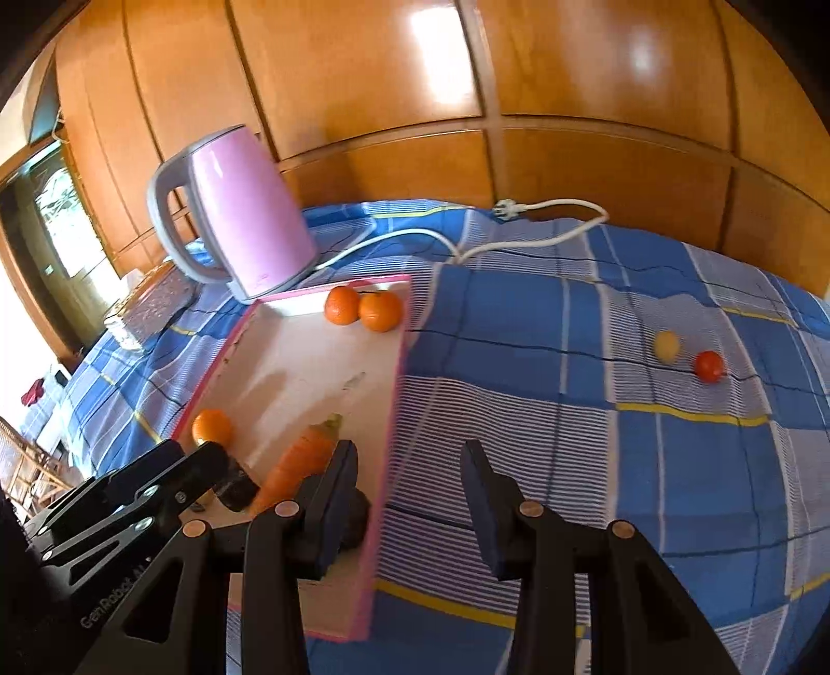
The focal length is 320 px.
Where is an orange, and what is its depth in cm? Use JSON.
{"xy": [382, 310], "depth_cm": 27.6}
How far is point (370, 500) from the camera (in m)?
0.180
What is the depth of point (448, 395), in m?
0.233
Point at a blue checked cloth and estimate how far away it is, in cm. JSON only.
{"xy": [531, 357], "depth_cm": 24.2}
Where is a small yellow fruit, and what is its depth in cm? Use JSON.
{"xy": [667, 343], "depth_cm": 20.0}
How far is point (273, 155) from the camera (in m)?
0.465
